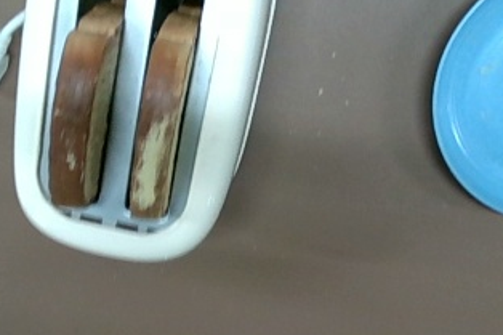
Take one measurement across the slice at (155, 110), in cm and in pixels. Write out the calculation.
Real span ≈ 2.0 cm
Edges: (139, 108), (182, 115)
Span in the image = √((182 − 139)² + (115 − 108)²) = 44 px
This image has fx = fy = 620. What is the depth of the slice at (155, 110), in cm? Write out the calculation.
Depth = focal length × real span ÷ span in the image = 620 × 2.0 ÷ 44 = 28.2 cm
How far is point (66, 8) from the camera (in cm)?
33.4
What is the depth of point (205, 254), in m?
0.54
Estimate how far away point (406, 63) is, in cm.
48.0
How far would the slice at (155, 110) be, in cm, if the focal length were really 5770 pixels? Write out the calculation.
Depth = focal length × real span ÷ span in the image = 5770 × 2.0 ÷ 44 = 262.3 cm
